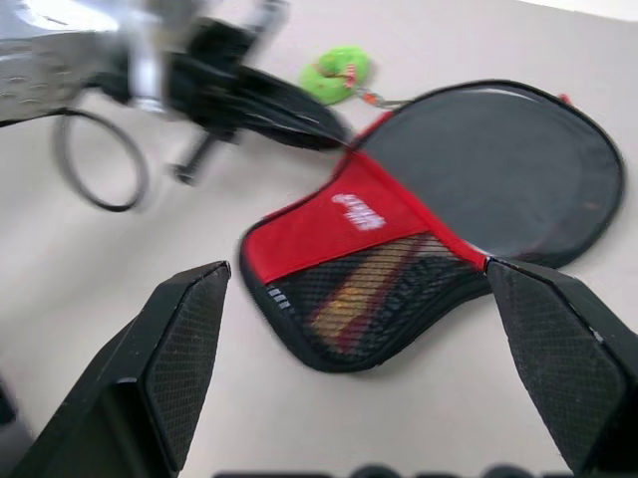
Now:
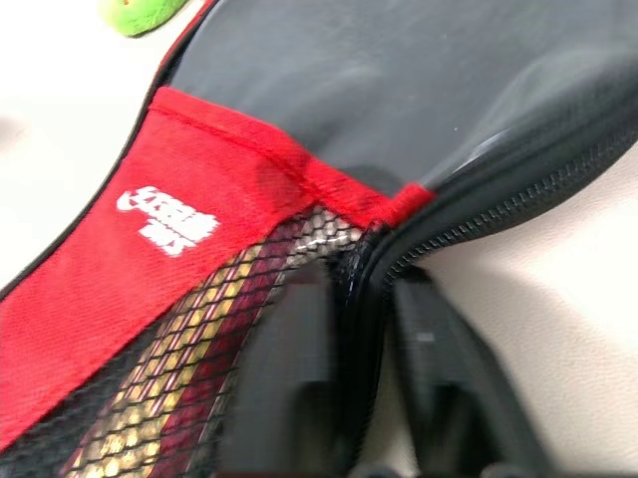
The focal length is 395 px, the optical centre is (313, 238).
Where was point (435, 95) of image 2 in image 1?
[482, 203]
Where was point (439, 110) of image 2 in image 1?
[481, 210]
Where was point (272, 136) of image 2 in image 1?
[408, 196]
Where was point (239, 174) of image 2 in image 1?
[391, 207]
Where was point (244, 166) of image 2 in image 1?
[393, 205]
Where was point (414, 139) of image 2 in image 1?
[468, 219]
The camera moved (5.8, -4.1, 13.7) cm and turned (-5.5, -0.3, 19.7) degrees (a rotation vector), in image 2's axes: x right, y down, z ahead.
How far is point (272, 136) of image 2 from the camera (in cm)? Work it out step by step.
Match in image 1: (408, 196)
Lens distortion: small
With the camera's turn undone = (408, 196) rotated by (5.5, 0.3, -19.7) degrees = (385, 127)
Shift in x = 385 - 272 = 113 px
Pixels from centre = 385 - 313 = 72 px
Depth = (focal length · move right - pixels from centre · move ahead) / shift = (395 · 5.8 - 72 · 13.7) / 113 = (2291 - 986.4) / 113 = 1304.6 / 113 = 11.5 cm
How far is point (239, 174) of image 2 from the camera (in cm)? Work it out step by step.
Match in image 1: (391, 207)
Lens distortion: small
With the camera's turn undone = (391, 207) rotated by (5.5, 0.3, -19.7) degrees = (373, 144)
Shift in x = 373 - 239 = 134 px
Pixels from centre = 373 - 313 = 60 px
Depth = (focal length · move right - pixels from centre · move ahead) / shift = (395 · 5.8 - 60 · 13.7) / 134 = (2291 - 822) / 134 = 1469 / 134 = 11.0 cm
